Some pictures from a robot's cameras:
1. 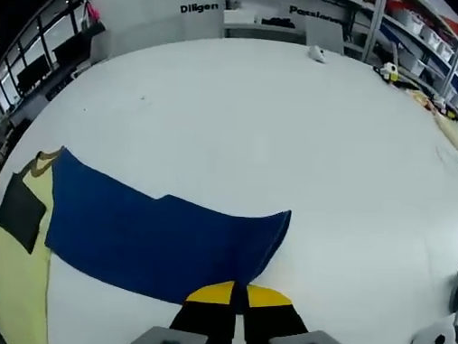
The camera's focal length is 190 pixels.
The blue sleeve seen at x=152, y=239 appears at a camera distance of 6.6 in.
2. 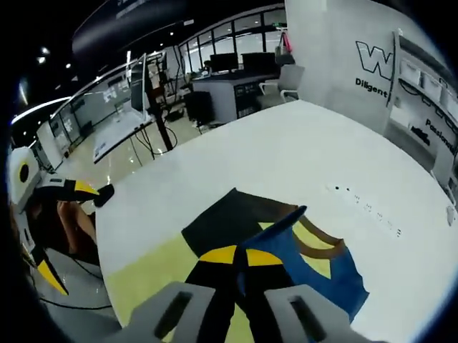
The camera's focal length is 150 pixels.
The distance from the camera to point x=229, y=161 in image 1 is 9.2 in.
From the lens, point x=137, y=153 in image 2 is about 84.3 in away.
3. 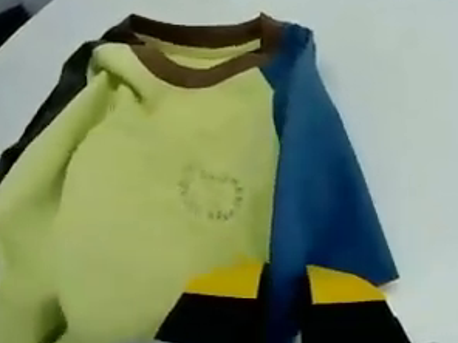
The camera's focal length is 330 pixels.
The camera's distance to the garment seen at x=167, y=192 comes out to 6.5 in.
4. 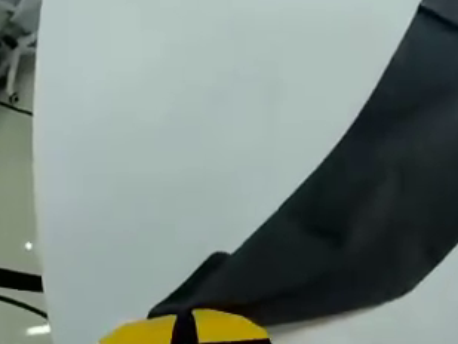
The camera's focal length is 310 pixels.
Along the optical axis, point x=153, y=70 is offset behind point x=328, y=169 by 3.2 in.
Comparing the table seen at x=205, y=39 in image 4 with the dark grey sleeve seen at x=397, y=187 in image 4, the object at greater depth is the table.
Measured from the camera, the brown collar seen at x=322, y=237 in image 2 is 9.3 in away.
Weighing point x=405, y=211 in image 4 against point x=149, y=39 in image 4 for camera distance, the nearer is point x=405, y=211 in image 4.
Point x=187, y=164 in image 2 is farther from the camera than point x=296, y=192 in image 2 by 4.2 in.
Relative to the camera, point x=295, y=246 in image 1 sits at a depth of 6.5 in.
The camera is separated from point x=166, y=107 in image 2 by 129.3 in.
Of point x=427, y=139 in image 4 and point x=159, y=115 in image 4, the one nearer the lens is point x=427, y=139 in image 4.
